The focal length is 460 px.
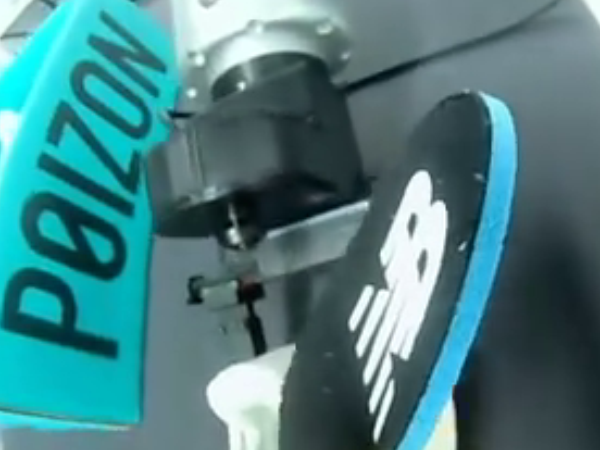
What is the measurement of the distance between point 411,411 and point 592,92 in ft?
0.85

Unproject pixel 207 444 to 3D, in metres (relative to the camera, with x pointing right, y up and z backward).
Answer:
(-0.069, -0.147, -0.287)

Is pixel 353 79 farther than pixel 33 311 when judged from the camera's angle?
Yes

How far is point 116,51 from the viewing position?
0.40m

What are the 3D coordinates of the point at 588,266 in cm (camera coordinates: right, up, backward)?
(15.0, -1.8, -20.7)

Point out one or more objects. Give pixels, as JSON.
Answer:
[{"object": "insole", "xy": [416, 283]}]

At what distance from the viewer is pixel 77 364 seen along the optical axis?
0.30m

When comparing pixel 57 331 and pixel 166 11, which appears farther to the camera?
pixel 166 11

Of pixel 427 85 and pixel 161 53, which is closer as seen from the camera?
pixel 427 85

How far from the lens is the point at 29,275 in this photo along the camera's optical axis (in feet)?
0.92

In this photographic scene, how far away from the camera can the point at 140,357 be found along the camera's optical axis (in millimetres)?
349

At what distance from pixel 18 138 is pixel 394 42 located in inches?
11.76

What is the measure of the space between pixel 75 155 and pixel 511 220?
1.063 ft

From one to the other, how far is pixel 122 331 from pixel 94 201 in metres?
0.11

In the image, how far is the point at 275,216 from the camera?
0.19 metres

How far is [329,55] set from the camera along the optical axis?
221mm

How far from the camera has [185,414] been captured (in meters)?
0.31

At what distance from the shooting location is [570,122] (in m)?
0.24
